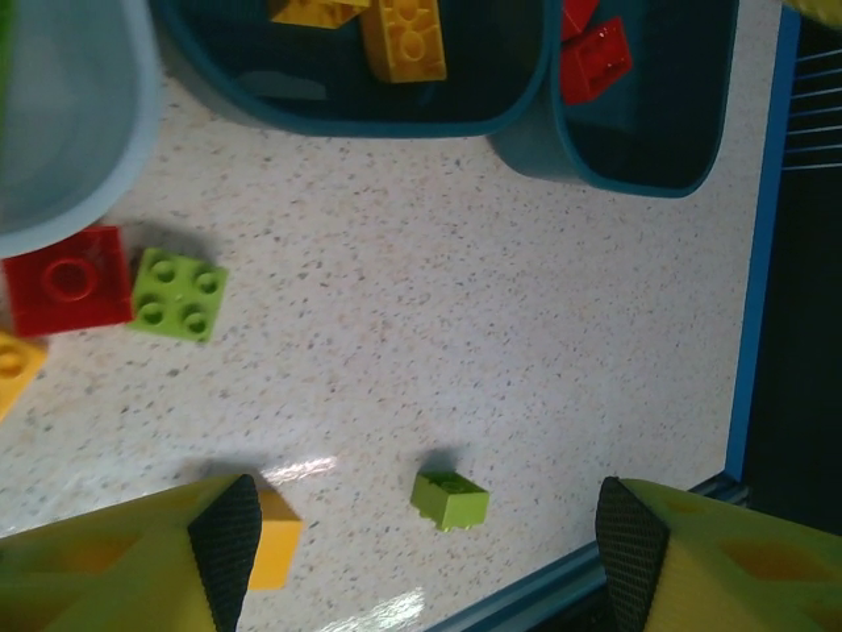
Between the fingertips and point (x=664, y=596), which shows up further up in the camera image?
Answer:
the fingertips
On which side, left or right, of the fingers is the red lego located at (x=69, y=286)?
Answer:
left
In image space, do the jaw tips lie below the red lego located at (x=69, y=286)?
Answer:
yes
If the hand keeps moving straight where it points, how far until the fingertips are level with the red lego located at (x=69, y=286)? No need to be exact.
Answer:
3 inches
